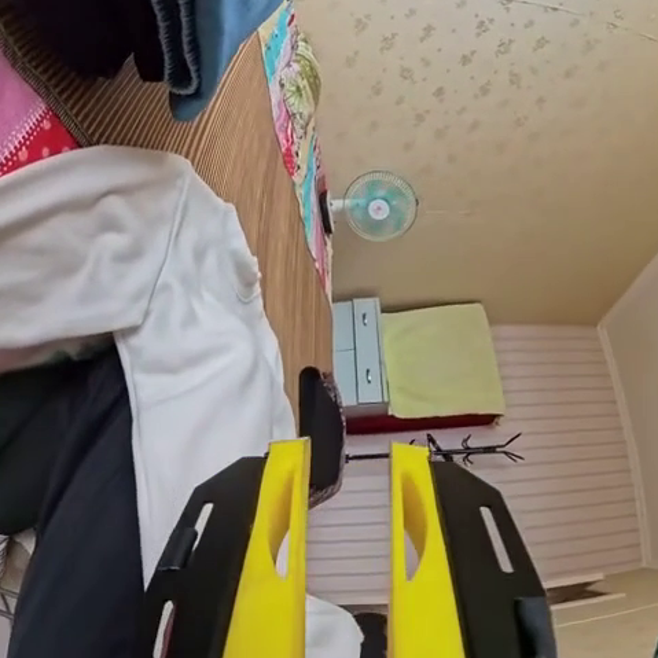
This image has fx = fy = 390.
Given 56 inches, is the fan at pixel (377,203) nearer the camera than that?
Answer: no
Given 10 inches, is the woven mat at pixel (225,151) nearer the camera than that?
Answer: no
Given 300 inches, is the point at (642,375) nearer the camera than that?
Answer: yes
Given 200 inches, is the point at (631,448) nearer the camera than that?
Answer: yes
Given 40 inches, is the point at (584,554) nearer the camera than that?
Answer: no
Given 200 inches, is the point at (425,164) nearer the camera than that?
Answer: yes
